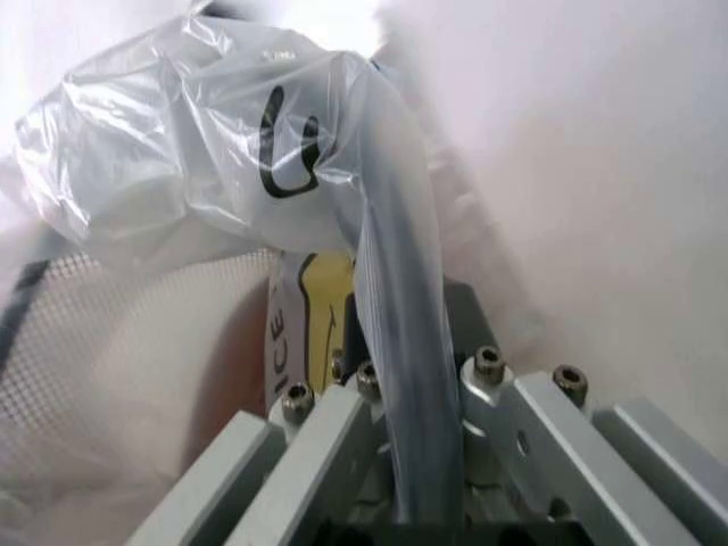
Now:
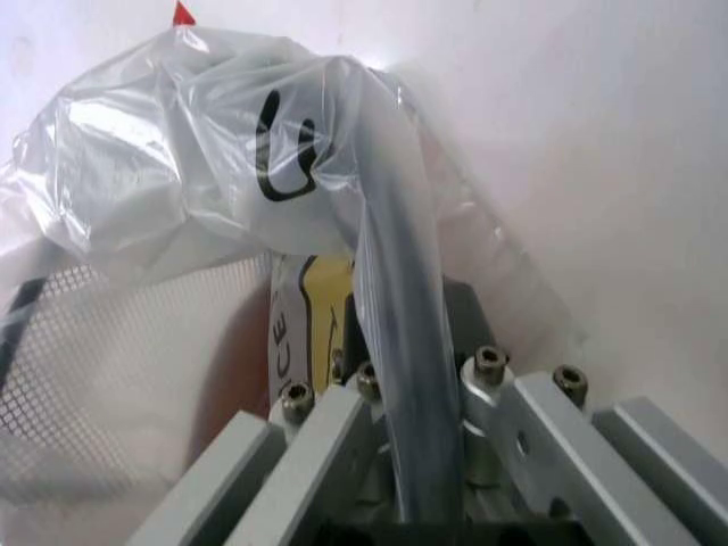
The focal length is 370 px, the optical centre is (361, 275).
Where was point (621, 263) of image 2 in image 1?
[586, 259]
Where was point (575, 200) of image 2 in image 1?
[548, 188]
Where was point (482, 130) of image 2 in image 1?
[465, 100]
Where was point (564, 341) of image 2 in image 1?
[524, 327]
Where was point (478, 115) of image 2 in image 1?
[462, 84]
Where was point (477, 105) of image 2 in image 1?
[462, 73]
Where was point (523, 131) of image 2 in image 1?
[505, 108]
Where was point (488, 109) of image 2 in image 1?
[472, 80]
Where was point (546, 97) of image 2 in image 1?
[530, 77]
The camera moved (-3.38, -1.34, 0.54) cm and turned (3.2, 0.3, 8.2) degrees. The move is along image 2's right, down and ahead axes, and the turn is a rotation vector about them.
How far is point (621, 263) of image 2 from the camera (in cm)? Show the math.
Match in image 1: (586, 259)
Lens distortion: small
Corrected for the turn = (586, 259) rotated by (-3.2, -0.3, -8.2) degrees = (580, 248)
Disparity in x = 580 - 621 = -41 px
Pixels from centre = 580 - 361 = 219 px
Depth = (focal length × move right - pixels from centre × move ahead) / disparity = (370 × (-3.38) - 219 × 0.54) / (-41) = (-1250.6 - 118.26) / (-41) = -1368.86 / (-41) = 33.4 cm
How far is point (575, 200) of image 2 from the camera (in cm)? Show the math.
Match in image 1: (548, 188)
Lens distortion: small, but non-square pixels can throw off triangulation
Depth ≈ 32.3 cm
